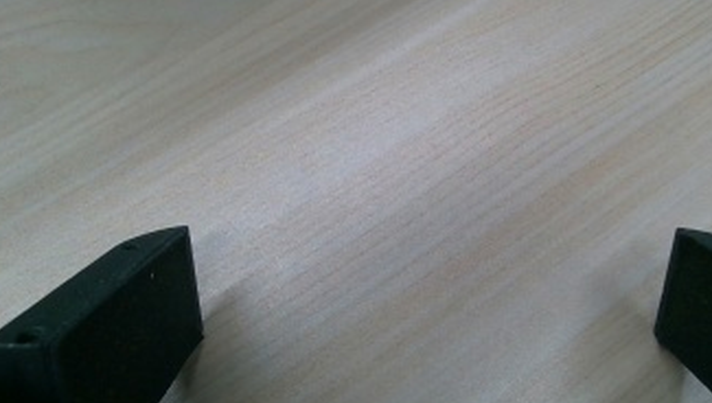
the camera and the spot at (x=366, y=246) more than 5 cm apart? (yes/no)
Yes

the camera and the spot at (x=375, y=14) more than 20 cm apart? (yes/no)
No

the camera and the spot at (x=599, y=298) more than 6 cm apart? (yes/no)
Yes

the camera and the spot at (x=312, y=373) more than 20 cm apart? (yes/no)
No

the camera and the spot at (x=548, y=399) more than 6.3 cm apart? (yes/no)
Yes

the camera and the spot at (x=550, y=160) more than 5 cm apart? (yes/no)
Yes

